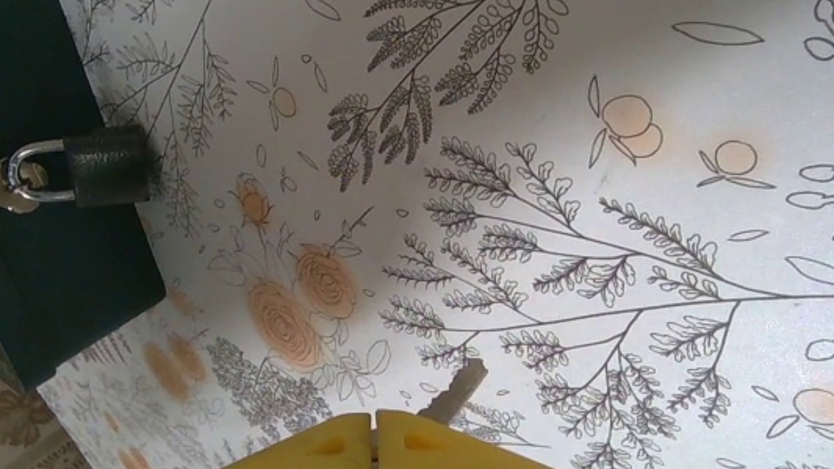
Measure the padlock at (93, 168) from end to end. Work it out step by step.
Real span ≈ 5.3 cm
Edge pixels: (6, 178), (149, 162)
Span in the image = √((149 - 6)² + (178 - 162)²) = 144 px
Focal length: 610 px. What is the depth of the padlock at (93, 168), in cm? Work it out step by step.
Distance from the camera = focal length × real span / span in the image = 610 × 5.3 / 144 = 22.5 cm
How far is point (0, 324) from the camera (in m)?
0.24
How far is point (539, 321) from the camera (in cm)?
15.7
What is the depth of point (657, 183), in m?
0.12
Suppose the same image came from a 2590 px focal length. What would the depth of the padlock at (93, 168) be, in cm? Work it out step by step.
Distance from the camera = focal length × real span / span in the image = 2590 × 5.3 / 144 = 95.3 cm
